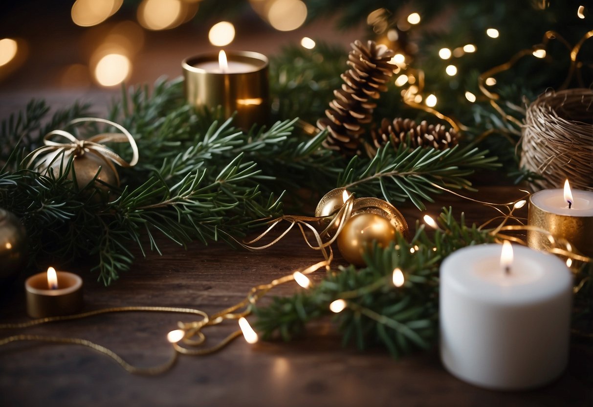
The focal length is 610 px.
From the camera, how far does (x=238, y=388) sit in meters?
0.46

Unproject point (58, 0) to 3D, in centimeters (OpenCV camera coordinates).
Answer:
(-80, -68, 205)

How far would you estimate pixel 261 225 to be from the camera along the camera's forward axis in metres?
0.70

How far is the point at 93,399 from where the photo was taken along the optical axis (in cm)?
45

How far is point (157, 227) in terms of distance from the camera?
636mm

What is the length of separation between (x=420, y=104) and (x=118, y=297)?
51 centimetres

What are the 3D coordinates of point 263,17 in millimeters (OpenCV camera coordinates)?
(-112, -628, 2055)

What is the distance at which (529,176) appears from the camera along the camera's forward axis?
27.4 inches

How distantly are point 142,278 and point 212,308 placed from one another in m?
0.09

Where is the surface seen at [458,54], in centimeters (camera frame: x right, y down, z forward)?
(28, -25, 104)

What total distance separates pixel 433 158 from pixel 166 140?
0.35 m

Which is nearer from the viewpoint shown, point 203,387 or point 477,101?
point 203,387

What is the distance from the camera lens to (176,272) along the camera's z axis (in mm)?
621

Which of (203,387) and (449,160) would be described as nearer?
(203,387)

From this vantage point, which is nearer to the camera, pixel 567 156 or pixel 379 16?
pixel 567 156

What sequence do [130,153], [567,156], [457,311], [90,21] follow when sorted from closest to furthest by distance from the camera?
1. [457,311]
2. [567,156]
3. [130,153]
4. [90,21]

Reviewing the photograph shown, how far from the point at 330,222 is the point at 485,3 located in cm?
66

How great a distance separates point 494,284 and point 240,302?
0.77ft

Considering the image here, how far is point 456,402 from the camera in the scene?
44cm

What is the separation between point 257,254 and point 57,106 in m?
0.62

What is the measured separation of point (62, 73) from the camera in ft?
5.19

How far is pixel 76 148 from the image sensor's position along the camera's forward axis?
2.22ft

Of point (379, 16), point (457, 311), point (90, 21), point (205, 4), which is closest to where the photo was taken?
point (457, 311)
